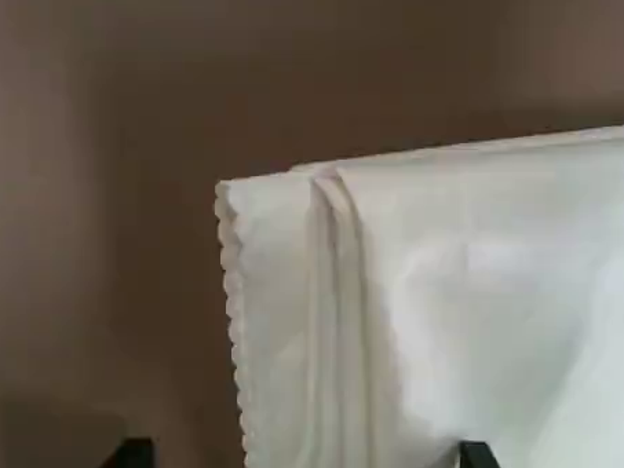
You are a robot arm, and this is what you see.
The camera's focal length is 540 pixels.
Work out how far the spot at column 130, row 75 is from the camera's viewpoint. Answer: 12.7 cm
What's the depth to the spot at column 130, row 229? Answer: 13.3 cm
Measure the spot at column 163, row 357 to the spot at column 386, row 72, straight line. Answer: 9.7 cm
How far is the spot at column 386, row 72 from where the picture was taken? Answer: 14.9 cm
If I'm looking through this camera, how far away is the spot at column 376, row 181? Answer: 13.4 cm
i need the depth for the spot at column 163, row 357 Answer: 14.0 cm
